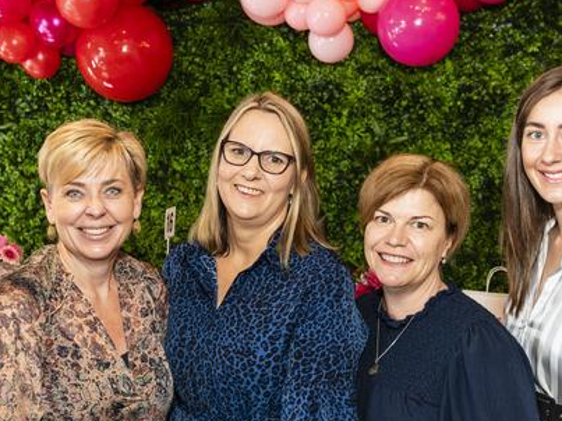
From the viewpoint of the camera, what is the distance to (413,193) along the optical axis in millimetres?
1947

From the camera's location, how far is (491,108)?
334 cm

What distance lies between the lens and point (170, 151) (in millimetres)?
3641

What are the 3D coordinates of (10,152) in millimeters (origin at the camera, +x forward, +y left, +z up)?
(3794, 1345, 288)

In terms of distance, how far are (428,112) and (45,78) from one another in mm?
1807

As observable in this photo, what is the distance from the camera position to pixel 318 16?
3.09 m

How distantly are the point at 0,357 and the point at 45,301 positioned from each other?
20 cm

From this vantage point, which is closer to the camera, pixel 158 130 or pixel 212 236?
pixel 212 236

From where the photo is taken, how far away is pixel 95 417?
176cm

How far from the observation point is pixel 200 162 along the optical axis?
3625 mm

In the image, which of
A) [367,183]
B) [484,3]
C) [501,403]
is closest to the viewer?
[501,403]

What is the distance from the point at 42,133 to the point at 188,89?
78 cm

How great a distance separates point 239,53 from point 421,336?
2.02 meters

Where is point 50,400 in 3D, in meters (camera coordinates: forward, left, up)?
(1.71, 0.52, -0.43)

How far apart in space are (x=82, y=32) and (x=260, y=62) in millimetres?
792

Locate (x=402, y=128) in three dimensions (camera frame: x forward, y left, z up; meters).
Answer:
(3.42, -0.54, 0.36)

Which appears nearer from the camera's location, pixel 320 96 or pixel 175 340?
pixel 175 340

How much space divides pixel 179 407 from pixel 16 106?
7.38 feet

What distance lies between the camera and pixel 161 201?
3684 mm

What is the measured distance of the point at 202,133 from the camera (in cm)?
360

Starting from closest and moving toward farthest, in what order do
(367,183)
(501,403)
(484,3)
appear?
(501,403) < (367,183) < (484,3)

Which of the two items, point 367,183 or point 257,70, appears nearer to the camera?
point 367,183

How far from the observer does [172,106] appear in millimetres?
3568
